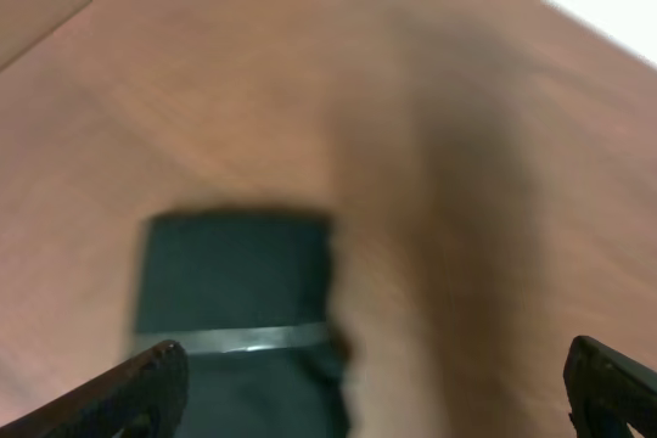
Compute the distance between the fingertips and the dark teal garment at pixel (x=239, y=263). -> about 173mm
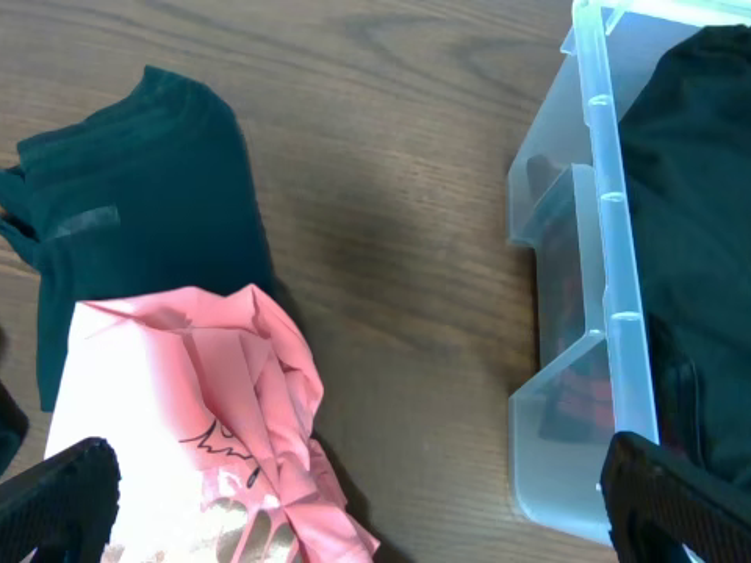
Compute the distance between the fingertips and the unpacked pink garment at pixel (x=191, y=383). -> about 136mm
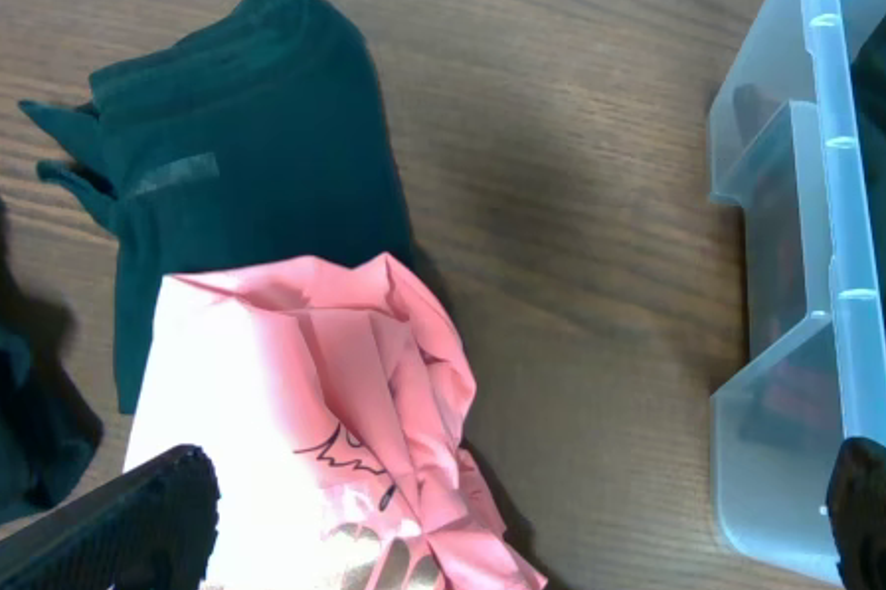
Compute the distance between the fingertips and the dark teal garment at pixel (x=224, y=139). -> about 241mm
